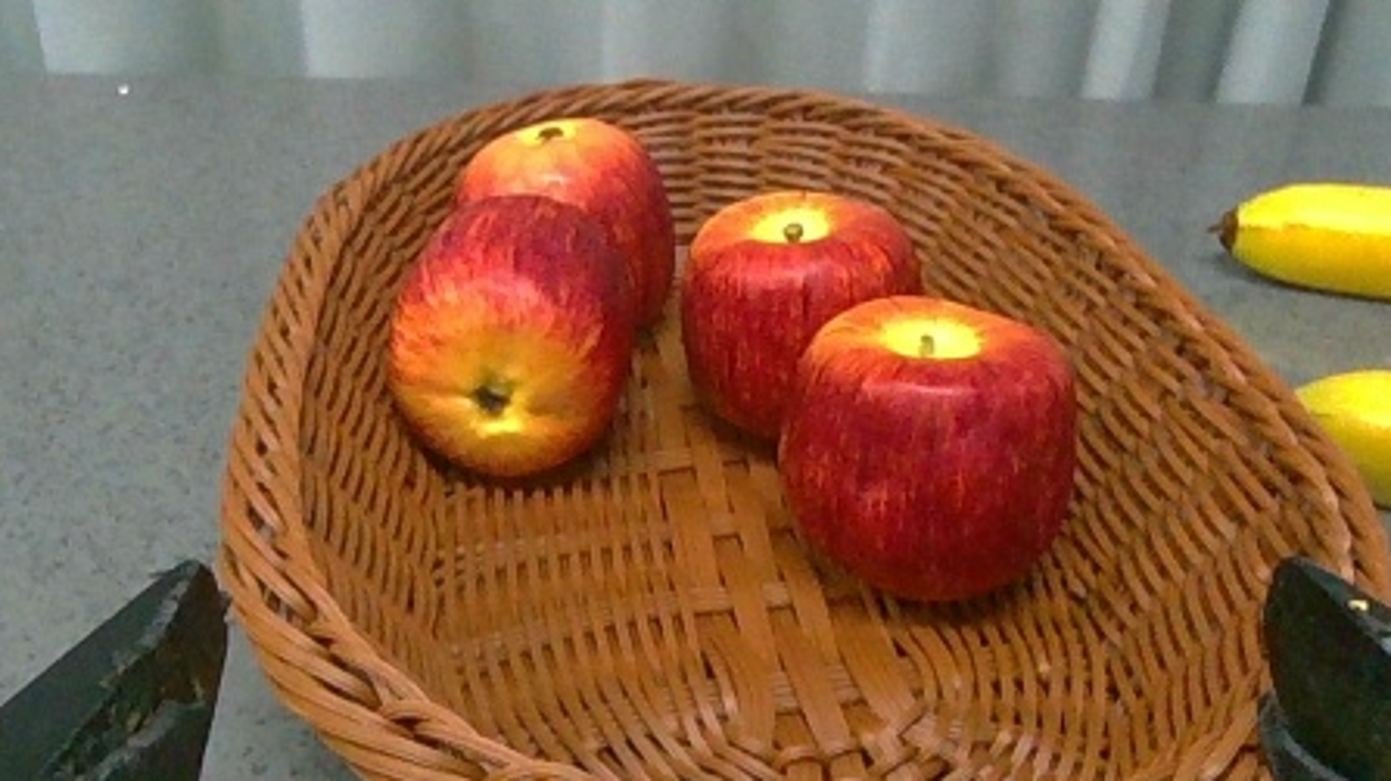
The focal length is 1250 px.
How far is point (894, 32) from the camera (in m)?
0.66
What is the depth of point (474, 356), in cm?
31.4
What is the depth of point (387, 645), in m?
0.25
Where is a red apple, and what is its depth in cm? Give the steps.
Location: (511, 315)
Edges: (485, 470), (540, 196)
Apparent size = √((540 - 485)² + (470 - 196)²) = 279 px
Physical size ≈ 7.5 cm
Depth = focal length × physical size / apparent size = 1250 × 7.5 / 279 = 33.6 cm
